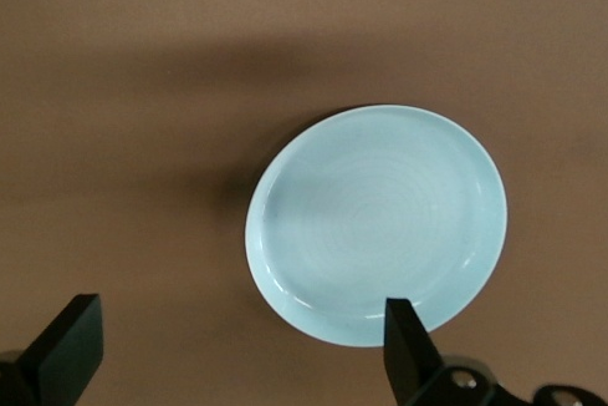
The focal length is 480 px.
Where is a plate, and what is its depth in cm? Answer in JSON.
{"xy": [381, 203], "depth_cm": 34.5}
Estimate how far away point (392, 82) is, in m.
0.324
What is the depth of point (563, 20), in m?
0.320
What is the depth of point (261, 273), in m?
0.344
